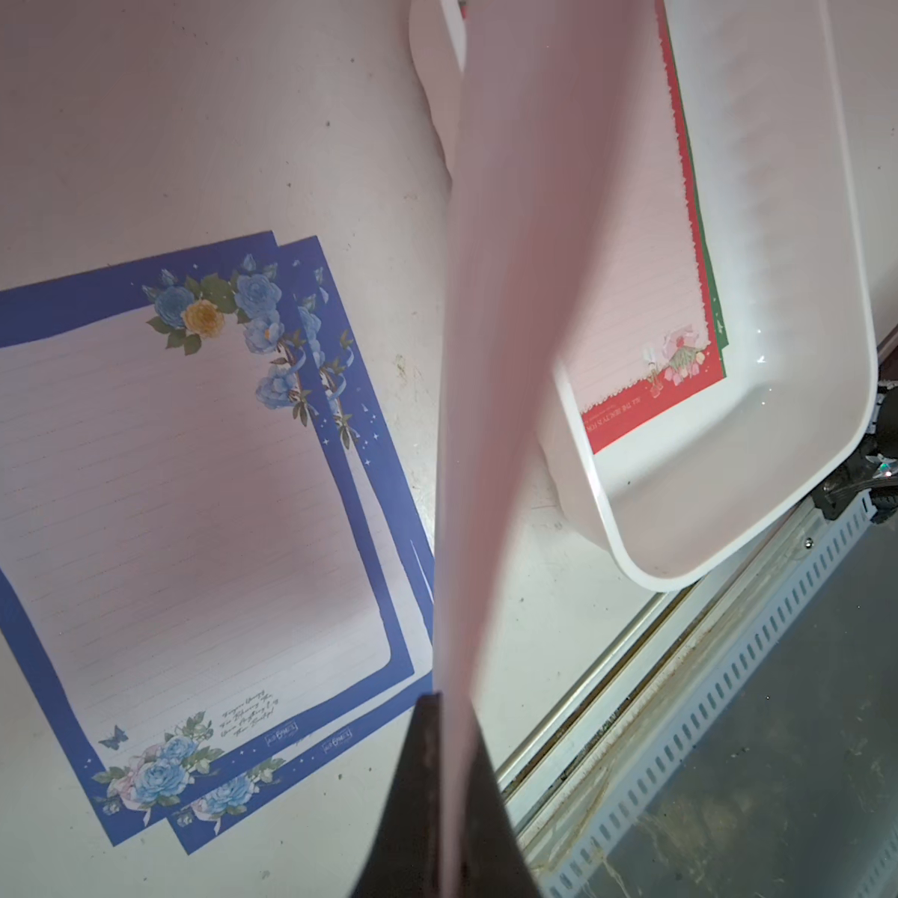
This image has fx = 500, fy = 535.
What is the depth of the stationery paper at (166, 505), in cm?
24.0
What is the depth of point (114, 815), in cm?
24.9
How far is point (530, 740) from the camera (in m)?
0.347
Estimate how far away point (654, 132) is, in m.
0.330
